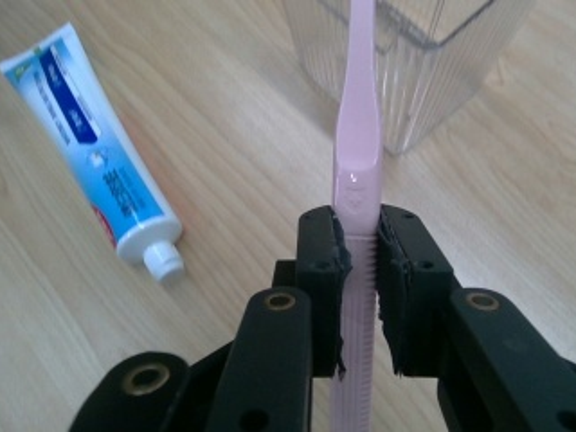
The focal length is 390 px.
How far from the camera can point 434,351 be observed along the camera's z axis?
0.251 feet

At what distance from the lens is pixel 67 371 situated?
0.235 metres

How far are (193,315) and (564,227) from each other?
0.220 m

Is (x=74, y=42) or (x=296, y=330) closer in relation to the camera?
(x=296, y=330)

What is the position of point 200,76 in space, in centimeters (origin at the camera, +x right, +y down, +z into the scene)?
(-6.0, -9.7, 27.7)

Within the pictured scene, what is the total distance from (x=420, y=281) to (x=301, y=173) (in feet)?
0.580

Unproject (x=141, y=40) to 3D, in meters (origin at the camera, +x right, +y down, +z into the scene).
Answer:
(-0.107, -0.129, 0.295)

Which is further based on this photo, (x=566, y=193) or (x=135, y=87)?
(x=135, y=87)

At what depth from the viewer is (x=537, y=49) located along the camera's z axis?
0.243m

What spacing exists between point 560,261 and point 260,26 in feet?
0.815

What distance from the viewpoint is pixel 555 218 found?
21.2cm

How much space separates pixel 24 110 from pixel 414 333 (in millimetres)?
320

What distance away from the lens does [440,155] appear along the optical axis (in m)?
0.234

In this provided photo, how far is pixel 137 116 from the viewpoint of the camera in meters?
0.276

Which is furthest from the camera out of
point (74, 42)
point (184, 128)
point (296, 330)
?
point (74, 42)

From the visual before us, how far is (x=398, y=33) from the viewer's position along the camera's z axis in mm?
144

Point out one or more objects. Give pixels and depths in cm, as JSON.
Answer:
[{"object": "toothbrush", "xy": [355, 180], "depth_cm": 8.9}, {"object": "cup", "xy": [418, 62], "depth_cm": 14.7}]

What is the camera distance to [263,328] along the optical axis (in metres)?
0.065
